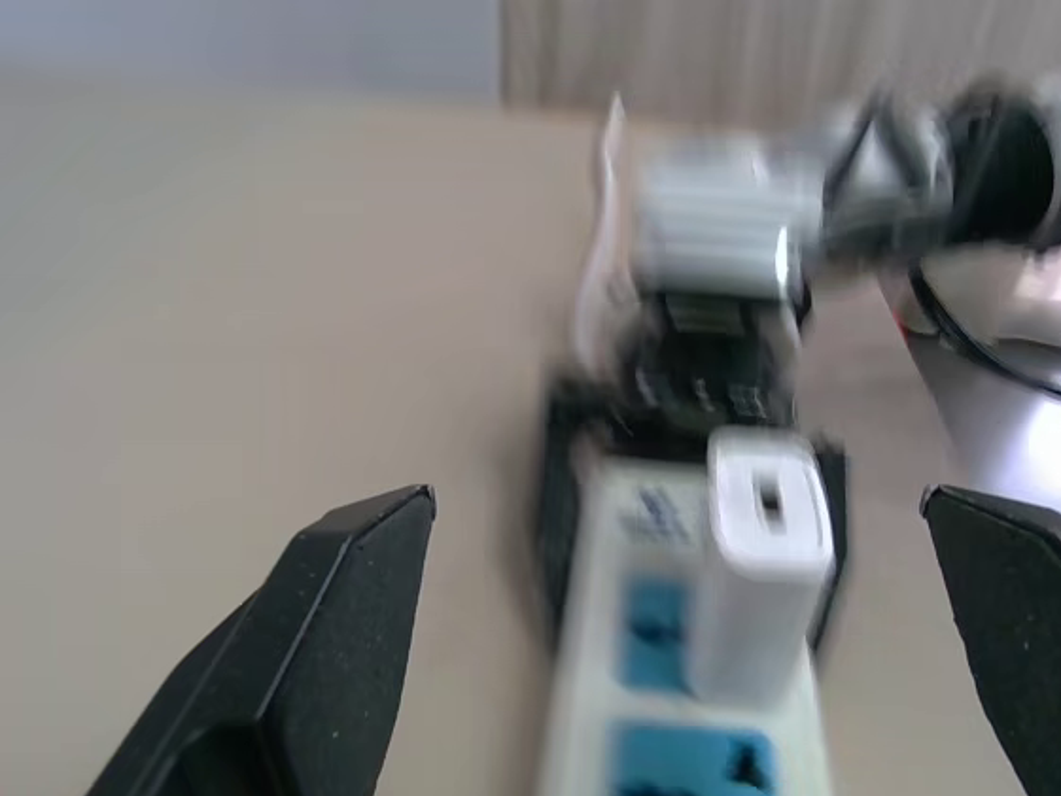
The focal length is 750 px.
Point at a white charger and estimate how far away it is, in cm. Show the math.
Pixel: (770, 562)
Opposite edges: (707, 562), (829, 576)
Size in the image = √((829 - 707)² + (576 - 562)²) = 123 px
True size ≈ 2.4 cm
Depth = focal length · true size / size in the image = 750 · 2.4 / 123 = 14.6 cm
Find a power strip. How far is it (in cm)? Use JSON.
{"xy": [670, 793], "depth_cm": 14.9}
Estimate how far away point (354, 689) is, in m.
0.07
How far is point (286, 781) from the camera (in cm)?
6.2
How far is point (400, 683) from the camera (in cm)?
9.0
